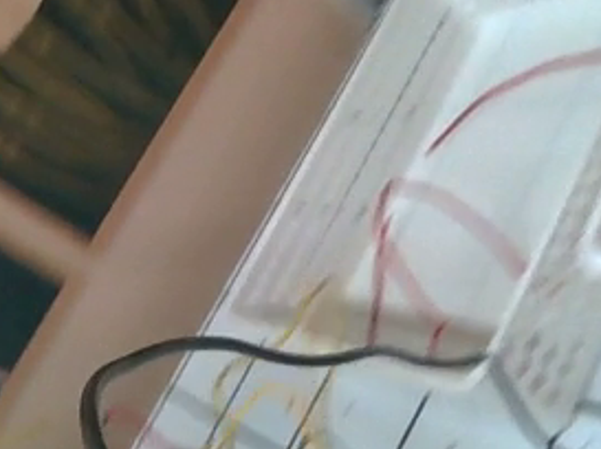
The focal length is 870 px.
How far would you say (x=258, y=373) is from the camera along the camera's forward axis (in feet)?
2.29

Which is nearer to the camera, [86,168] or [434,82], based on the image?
[434,82]

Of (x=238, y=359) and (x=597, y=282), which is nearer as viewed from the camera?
(x=597, y=282)

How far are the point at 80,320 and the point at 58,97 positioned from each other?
0.696 feet

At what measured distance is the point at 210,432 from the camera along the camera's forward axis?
27.64 inches

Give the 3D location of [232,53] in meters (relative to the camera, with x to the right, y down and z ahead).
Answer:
(-0.071, -0.175, 0.897)

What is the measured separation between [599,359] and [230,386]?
1.094ft

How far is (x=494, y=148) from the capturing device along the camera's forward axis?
0.64 meters

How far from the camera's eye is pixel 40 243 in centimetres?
79.9

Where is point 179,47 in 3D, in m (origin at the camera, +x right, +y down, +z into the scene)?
(-0.122, -0.176, 0.867)

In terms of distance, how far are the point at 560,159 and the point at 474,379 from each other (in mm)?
216

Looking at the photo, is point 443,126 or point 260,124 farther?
point 260,124

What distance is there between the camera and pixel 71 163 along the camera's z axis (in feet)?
2.66

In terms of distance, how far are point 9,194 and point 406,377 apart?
0.47 metres

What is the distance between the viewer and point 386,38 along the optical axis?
2.278 ft

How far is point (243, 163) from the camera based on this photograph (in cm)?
90.3

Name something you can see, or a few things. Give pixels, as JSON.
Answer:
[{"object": "black cable", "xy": [95, 432]}]

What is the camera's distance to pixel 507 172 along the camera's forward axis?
610 millimetres
